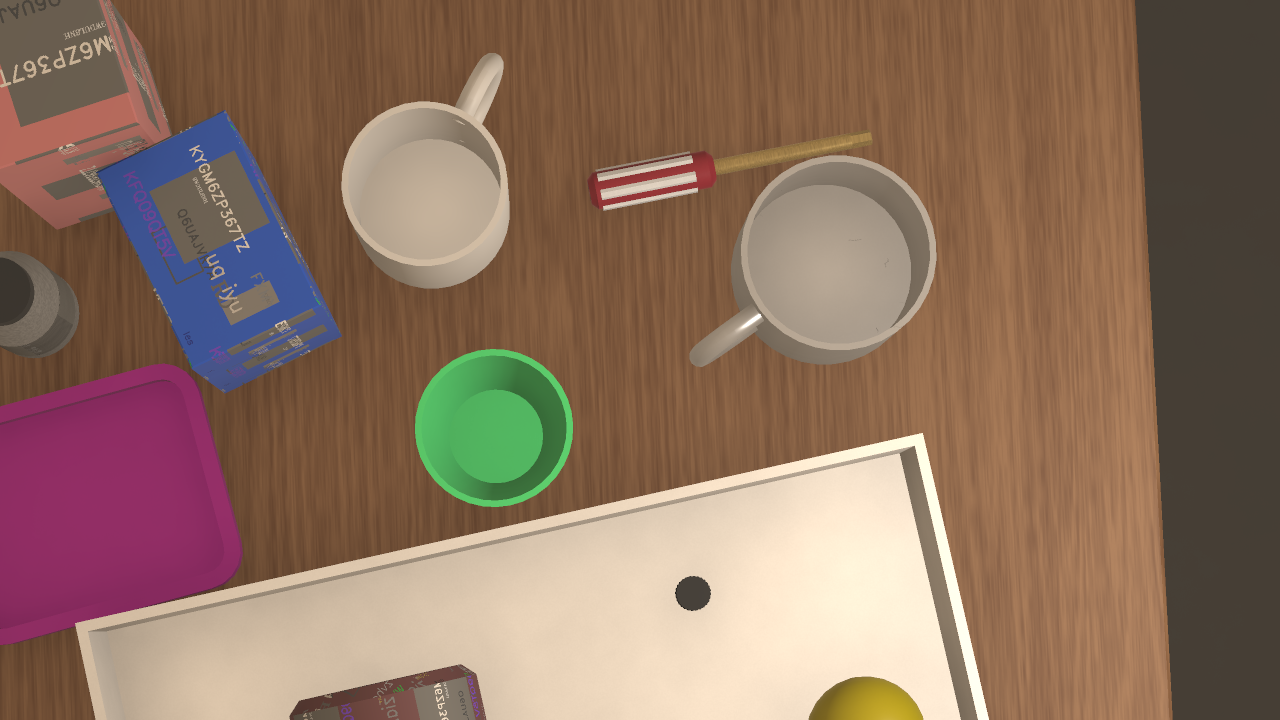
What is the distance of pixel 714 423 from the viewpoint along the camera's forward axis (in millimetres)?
1744

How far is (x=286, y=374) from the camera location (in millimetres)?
1740

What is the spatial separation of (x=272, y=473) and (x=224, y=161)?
0.210 meters

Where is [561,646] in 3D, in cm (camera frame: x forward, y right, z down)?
(173.1, -3.8, 13.7)

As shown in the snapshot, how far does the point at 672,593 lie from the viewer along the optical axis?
1.734m

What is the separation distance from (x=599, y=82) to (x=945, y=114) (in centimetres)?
16.9

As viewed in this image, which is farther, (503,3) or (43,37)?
(503,3)

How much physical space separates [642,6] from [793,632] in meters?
0.313

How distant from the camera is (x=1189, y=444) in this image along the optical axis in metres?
2.407

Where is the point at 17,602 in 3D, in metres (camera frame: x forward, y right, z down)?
(1.726, -0.298, 0.116)

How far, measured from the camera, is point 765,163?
1742 mm

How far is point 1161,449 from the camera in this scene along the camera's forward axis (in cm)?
240.6

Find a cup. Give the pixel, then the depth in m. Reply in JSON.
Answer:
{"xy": [494, 428], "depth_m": 1.737}

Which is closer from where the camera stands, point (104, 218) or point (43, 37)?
point (43, 37)

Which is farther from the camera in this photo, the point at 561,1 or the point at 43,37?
the point at 561,1

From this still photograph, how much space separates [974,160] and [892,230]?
54 mm

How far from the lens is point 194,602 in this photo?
1.656m

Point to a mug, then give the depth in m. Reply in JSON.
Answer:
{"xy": [828, 263], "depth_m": 1.747}

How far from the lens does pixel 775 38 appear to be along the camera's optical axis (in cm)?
175.9
